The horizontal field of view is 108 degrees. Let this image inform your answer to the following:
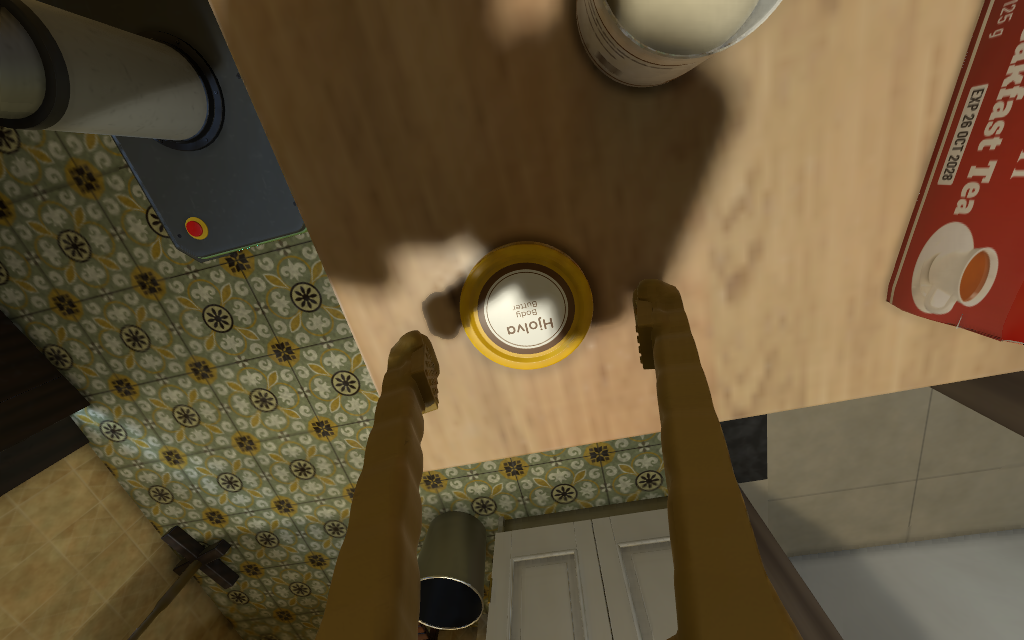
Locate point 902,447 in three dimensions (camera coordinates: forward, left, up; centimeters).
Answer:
(121.3, -126.5, -41.3)

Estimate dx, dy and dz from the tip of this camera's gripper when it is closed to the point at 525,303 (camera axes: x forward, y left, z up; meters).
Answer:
(0.022, 0.002, 0.013)

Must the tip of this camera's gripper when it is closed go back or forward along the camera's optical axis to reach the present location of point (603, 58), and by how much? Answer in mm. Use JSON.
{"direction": "back", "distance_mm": 25}

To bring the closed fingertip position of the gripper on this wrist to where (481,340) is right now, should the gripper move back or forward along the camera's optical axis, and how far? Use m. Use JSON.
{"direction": "forward", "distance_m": 0.030}

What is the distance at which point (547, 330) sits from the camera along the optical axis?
0.657 feet

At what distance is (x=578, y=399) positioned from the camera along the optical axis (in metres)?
0.224

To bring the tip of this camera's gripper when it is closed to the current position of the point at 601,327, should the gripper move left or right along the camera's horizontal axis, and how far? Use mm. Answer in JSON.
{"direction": "right", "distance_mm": 40}

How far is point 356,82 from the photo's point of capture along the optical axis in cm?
16.9

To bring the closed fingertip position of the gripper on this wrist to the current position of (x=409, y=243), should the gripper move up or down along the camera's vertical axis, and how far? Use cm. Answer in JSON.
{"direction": "up", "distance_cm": 4.4}

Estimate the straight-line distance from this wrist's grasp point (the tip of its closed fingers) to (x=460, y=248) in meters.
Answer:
0.059

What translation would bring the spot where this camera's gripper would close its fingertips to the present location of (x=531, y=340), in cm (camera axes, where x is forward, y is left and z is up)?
(3.0, -0.2, -0.6)

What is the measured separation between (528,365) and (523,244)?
66 millimetres

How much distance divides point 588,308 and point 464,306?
6.4cm

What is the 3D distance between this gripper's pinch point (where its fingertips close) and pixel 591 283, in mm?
48

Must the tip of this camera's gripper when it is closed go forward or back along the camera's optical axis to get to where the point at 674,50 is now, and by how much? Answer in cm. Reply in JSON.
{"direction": "back", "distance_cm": 4.1}

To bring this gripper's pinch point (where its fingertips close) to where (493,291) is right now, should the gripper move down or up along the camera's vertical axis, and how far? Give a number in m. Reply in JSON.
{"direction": "up", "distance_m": 0.019}

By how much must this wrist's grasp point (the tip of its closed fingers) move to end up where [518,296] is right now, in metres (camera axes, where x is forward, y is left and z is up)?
(0.021, 0.006, 0.017)

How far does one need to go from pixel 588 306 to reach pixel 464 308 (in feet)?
0.211

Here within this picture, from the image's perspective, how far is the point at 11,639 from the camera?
42.96 inches

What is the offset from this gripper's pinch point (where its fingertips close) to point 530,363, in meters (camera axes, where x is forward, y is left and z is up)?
(0.033, -0.001, -0.019)
